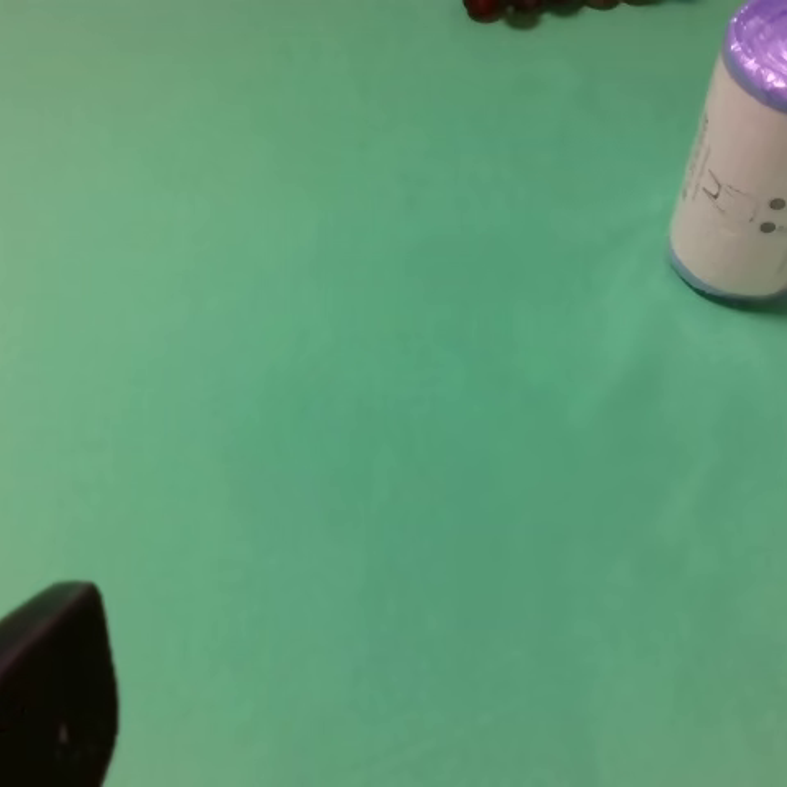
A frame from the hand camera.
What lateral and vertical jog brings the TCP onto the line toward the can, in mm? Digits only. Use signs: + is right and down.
(+109, -13)

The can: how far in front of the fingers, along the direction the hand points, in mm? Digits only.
259

